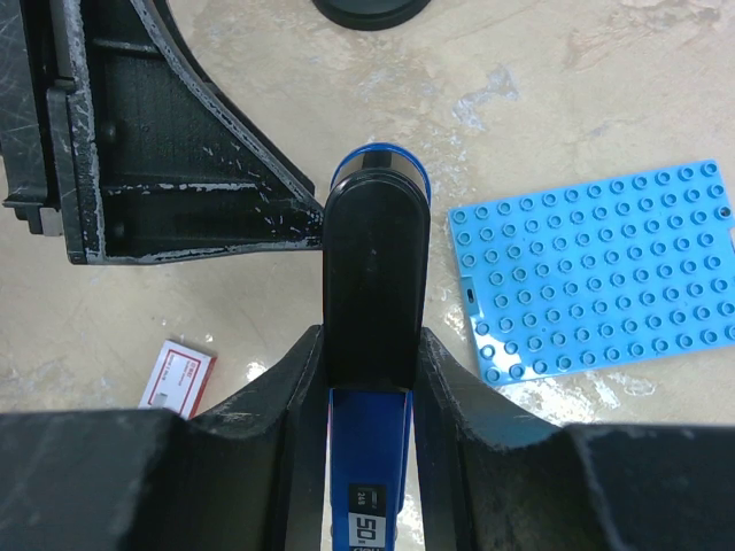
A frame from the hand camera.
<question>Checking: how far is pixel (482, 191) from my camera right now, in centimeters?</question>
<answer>It's roughly 34.1 centimeters from the lens.</answer>
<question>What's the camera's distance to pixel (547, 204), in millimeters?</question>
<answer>Maybe 314 millimeters.</answer>
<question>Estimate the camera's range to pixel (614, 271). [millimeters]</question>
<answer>Approximately 307 millimeters.</answer>
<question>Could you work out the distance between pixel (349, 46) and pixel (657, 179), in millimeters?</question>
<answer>roughly 255 millimeters</answer>
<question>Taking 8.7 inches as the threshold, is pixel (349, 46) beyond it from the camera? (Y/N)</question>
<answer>Y</answer>
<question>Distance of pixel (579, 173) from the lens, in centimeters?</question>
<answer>33.7 centimeters, roughly.</answer>
